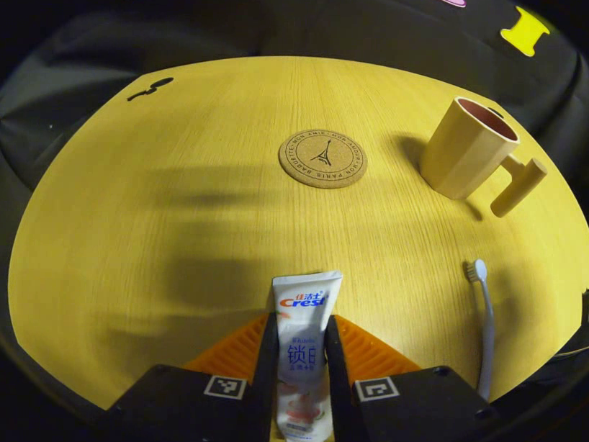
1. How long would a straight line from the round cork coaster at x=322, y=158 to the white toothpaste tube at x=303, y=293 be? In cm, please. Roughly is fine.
Approx. 16 cm.
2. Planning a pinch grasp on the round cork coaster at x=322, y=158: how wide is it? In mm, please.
Approx. 93 mm.
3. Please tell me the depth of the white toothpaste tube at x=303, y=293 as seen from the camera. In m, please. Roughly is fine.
Approx. 0.13 m.
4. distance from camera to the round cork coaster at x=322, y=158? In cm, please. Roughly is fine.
Approx. 23 cm.
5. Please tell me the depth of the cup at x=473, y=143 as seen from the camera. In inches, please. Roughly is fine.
Approx. 6 in.
